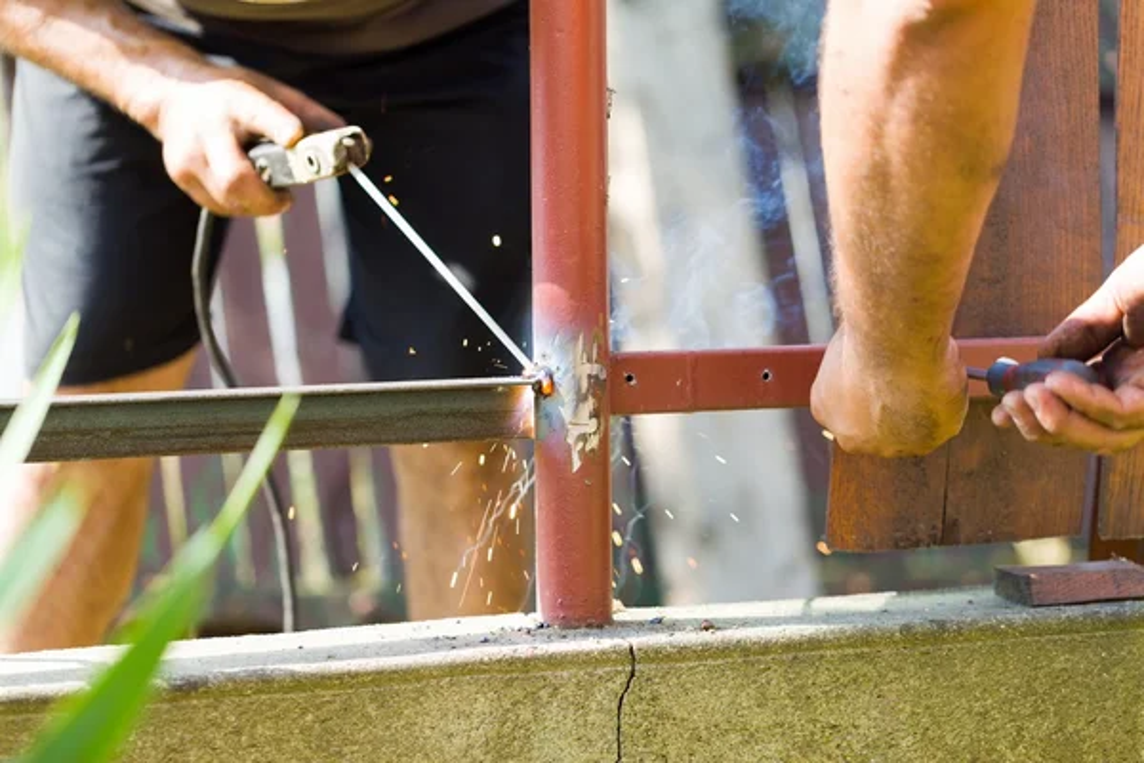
Prompt: Along the viewing direction, how far away is the horizontal metal bar at pixel x=752, y=376?
Response: 4.9 feet

Prompt: The spot at x=84, y=590 vs the spot at x=782, y=290, which is nearer the lens?
Response: the spot at x=84, y=590

Prompt: Give me the depth of the spot at x=898, y=2.
Response: 3.9 feet

Prompt: The spot at x=269, y=48 from the horizontal metal bar at pixel x=752, y=376, distance?
Response: 1.7 feet

Prompt: How far is the spot at x=269, y=48 from where the picture was taken?
Response: 5.7 feet

